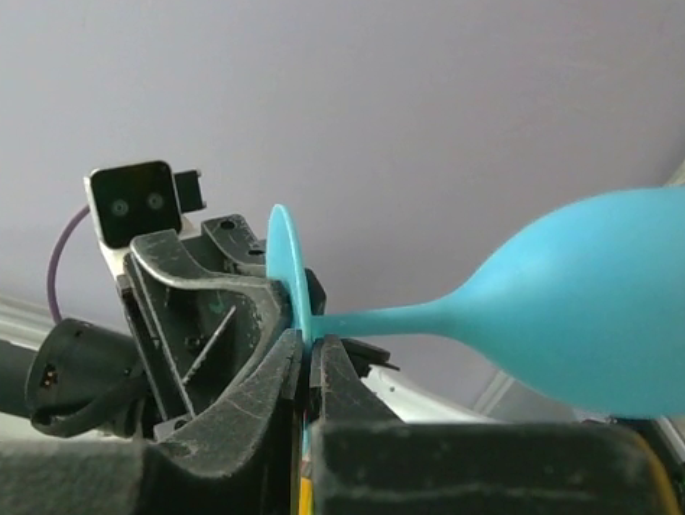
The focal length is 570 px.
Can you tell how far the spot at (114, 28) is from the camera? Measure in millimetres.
Somewhere near 546 mm.
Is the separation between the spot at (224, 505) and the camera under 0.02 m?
No.
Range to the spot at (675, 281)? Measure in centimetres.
Roughly 15.5 cm from the viewpoint.
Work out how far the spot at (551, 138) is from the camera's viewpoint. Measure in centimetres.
I'd say 61.3 cm.
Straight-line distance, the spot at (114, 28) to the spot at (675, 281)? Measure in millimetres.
Around 548 mm, point to point.
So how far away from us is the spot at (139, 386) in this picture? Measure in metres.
About 0.307 m from the camera.
